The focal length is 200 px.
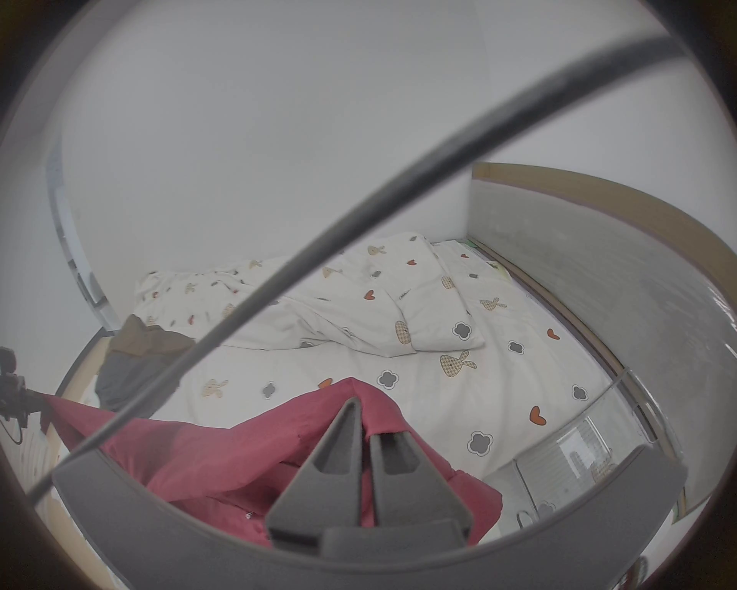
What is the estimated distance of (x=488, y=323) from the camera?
20.03 inches

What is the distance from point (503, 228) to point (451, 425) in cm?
77.2

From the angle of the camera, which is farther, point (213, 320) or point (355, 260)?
point (355, 260)

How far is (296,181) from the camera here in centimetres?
80.4

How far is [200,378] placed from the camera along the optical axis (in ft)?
1.46

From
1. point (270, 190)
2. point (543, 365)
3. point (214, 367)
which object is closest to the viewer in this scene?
point (543, 365)

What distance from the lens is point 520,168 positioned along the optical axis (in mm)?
585

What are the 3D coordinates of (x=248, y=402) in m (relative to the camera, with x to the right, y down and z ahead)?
(-0.278, 0.250, 0.390)

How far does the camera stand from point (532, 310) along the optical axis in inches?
20.56

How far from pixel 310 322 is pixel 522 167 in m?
0.96

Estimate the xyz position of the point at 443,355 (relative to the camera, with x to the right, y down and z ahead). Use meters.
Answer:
(0.182, 0.141, 0.448)

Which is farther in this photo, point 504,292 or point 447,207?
point 447,207

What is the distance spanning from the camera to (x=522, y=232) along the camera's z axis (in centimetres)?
60.4

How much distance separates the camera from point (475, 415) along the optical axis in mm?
318

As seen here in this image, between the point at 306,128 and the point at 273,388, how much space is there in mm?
983

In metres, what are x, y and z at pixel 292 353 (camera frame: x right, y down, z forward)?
(-0.205, 0.157, 0.510)

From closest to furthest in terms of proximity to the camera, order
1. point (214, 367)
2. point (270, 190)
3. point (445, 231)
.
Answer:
point (214, 367), point (270, 190), point (445, 231)

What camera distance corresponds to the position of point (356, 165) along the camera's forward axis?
0.80 metres

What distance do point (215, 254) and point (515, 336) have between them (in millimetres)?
1370

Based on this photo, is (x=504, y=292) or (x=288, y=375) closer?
(x=288, y=375)

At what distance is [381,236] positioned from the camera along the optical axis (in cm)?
98.6

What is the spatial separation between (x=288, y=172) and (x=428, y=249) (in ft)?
2.31

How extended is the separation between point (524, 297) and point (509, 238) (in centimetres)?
26.1
